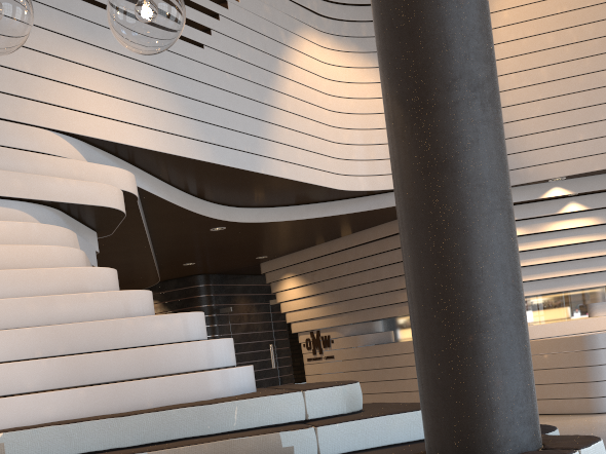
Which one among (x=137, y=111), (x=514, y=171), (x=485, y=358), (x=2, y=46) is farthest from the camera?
(x=514, y=171)

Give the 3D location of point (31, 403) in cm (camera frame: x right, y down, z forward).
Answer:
(-141, 90, 456)

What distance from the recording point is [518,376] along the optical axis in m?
2.87

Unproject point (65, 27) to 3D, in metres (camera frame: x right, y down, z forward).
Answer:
(-1.73, -1.43, 6.78)

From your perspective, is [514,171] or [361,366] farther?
[361,366]

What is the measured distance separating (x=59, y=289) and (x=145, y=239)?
14.7 ft

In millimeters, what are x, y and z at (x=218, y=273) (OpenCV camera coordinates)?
(-1519, 831, 16283)

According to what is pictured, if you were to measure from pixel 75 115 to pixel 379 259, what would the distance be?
6862 millimetres

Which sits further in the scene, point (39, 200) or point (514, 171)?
point (514, 171)

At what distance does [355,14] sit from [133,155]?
14.8 ft

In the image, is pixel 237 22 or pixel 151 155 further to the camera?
pixel 237 22

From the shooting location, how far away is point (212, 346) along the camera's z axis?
17.3 feet

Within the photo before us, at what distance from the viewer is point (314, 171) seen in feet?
32.8

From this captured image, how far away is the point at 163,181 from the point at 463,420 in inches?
246

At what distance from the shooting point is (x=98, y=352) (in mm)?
4911

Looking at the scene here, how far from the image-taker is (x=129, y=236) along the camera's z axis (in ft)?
30.9

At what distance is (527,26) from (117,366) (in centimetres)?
753

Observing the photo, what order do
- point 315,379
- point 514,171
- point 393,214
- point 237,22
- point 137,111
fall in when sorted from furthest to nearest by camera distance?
point 315,379
point 393,214
point 514,171
point 237,22
point 137,111

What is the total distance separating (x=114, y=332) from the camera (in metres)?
5.07

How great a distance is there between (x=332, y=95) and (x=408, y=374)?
4.27 m

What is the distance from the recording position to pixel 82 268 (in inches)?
214

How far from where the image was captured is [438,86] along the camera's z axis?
2969 millimetres

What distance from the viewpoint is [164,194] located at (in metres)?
8.62
